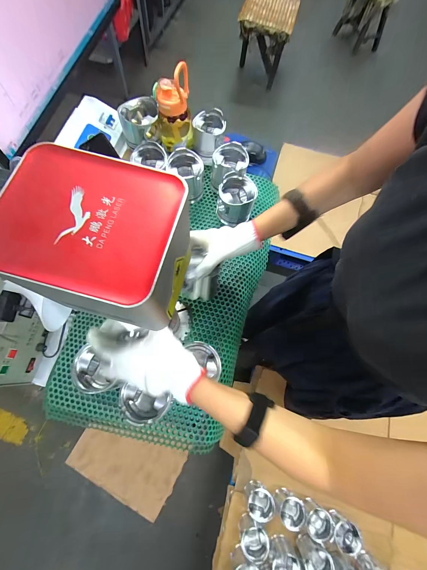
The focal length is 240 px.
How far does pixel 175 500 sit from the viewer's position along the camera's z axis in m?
1.085

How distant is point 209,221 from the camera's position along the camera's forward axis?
2.134 ft

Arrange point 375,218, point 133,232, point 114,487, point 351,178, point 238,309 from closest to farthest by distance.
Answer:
1. point 133,232
2. point 375,218
3. point 351,178
4. point 238,309
5. point 114,487

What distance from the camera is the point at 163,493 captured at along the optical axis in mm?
1058

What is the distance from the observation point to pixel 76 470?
1054mm

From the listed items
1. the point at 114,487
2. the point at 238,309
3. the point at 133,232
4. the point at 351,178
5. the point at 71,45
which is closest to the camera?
the point at 133,232

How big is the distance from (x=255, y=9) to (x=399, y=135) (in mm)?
2419

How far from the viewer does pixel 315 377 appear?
19.07 inches

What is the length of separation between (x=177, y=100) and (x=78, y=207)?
0.623 m

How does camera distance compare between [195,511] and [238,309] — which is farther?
[195,511]

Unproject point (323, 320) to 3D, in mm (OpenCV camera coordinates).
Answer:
(192, 64, 417)

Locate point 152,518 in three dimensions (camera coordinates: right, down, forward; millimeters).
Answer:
(-275, 1047, 996)

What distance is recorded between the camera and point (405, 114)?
29.9 centimetres

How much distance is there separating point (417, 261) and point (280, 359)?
1.553ft

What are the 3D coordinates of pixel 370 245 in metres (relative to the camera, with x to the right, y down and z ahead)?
(0.161, -0.039, 0.251)

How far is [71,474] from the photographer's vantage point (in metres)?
1.081

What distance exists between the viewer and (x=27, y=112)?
397mm

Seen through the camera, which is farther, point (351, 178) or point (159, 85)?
point (159, 85)

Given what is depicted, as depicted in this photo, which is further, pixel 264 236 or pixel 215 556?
pixel 215 556

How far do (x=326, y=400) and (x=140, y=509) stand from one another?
109.1 cm

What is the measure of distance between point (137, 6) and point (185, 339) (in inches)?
101.22

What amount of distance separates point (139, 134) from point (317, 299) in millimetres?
649

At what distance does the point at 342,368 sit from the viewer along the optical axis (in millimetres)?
409
